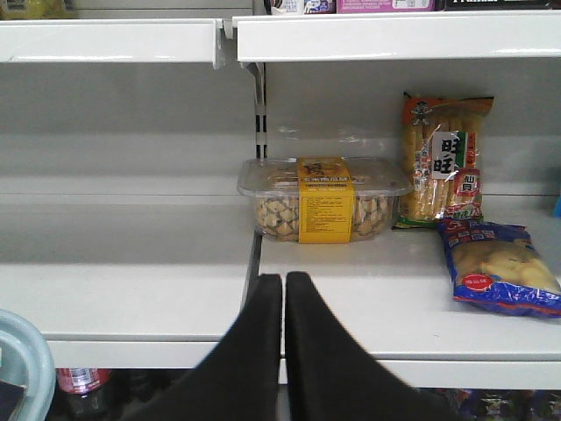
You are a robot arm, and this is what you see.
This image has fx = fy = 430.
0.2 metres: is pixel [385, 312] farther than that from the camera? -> Yes.
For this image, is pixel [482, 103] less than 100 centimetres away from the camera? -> Yes.
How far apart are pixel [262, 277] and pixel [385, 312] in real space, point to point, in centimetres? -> Approximately 38.4 centimetres.
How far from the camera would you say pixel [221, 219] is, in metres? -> Approximately 0.685 metres.
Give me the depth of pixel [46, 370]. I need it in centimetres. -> Approximately 28.4 centimetres.
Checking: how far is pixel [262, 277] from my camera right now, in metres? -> Approximately 0.112 metres.
